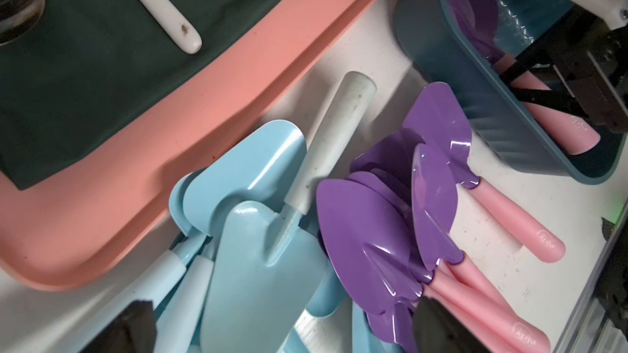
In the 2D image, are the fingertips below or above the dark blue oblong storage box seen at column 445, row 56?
Below
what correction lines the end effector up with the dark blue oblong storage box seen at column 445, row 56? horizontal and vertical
Right: 13.1 centimetres; up: 2.7 centimetres
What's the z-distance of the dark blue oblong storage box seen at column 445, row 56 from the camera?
~25.4 centimetres
